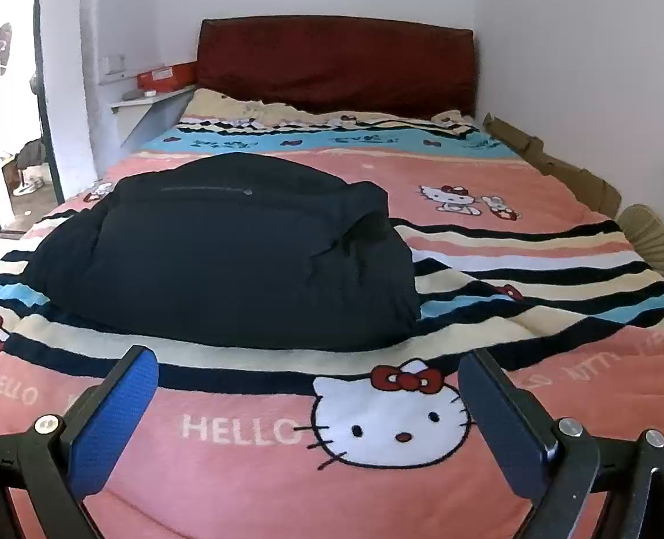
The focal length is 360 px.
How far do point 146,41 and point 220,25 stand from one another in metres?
0.414

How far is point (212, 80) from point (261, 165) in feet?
4.769

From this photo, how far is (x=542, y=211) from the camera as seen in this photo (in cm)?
80.8

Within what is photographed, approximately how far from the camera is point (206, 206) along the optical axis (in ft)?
1.288

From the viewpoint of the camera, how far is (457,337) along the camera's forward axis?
0.406m

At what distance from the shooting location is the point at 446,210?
0.801 m

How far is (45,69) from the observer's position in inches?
38.09

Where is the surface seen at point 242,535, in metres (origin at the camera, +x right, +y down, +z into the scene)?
(-0.064, 0.207, 0.210)

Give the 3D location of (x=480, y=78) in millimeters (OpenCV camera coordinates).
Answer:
(807, -988, 1562)

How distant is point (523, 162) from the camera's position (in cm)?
111.8

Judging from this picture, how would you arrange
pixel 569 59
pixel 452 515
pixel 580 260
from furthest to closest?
1. pixel 569 59
2. pixel 580 260
3. pixel 452 515

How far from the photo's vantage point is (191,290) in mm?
356

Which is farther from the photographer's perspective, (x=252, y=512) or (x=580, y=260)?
(x=580, y=260)

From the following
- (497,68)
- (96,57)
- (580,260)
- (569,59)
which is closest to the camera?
(580,260)

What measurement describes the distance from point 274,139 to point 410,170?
1.815 ft

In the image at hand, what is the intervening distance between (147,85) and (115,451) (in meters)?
1.871

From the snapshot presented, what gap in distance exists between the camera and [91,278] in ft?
1.129

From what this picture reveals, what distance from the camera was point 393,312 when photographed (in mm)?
373

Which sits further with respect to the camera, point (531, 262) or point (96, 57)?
point (96, 57)

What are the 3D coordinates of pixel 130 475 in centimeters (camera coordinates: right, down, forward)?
(-17.1, 18.5, 23.5)

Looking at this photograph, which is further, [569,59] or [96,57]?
[96,57]

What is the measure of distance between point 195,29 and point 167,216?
5.861 feet

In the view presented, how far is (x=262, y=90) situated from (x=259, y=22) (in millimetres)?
376
